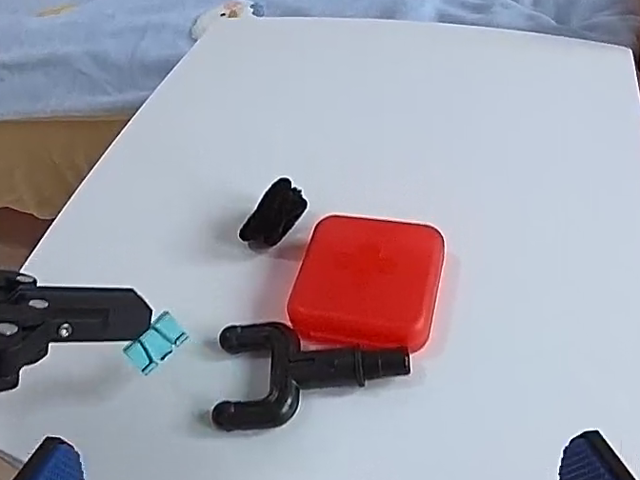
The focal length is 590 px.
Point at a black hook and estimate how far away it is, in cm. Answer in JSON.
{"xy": [298, 369], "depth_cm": 24.0}
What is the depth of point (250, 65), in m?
0.415
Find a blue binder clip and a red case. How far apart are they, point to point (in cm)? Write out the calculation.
Blue binder clip: pixel (166, 334), depth ~ 23.4 cm
Red case: pixel (367, 283), depth ~ 25.1 cm
Offset across the image ~ 8.6 cm
Depth offset = 25.1 - 23.4 = 1.7 cm
Total distance = sqrt(offset across the image**2 + depth offset**2) = sqrt(8.6**2 + 1.7**2) = 8.8 cm
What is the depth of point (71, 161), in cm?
73.2
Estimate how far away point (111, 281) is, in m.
0.303
